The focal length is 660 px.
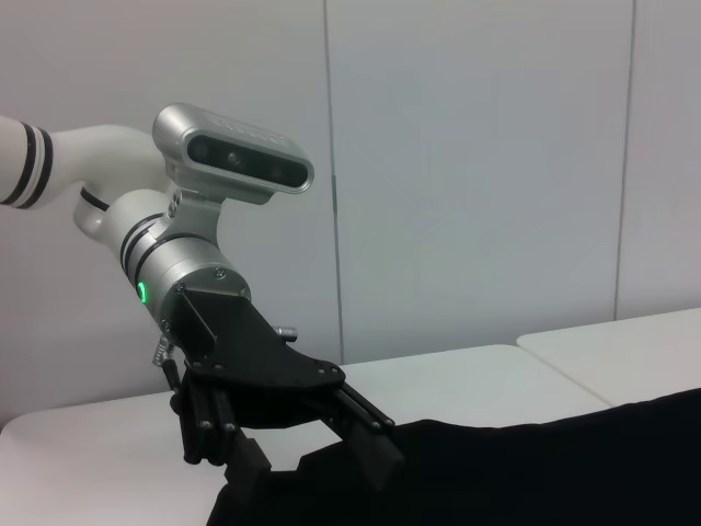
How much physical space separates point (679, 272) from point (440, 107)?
424 millimetres

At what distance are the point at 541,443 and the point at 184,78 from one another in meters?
0.52

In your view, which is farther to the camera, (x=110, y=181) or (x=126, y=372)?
(x=126, y=372)

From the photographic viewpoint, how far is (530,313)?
905 mm

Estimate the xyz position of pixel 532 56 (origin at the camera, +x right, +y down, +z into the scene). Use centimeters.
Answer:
(21.2, -25.2, 80.8)

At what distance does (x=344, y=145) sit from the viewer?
0.79 metres

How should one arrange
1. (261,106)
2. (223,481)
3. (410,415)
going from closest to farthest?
(223,481)
(410,415)
(261,106)

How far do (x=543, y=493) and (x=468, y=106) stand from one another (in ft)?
1.54

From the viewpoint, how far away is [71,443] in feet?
2.10

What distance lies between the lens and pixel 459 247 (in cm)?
85.7

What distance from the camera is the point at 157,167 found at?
48.8cm

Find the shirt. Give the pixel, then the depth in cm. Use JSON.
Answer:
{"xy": [527, 470], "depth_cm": 54.6}

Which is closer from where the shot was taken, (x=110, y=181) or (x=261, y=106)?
(x=110, y=181)

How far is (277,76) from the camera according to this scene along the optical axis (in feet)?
2.47

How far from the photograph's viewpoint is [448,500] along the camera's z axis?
499mm

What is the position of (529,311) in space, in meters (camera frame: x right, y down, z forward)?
(0.234, 0.063, 0.904)

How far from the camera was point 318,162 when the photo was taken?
0.79 m

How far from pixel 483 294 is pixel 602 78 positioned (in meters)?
0.31
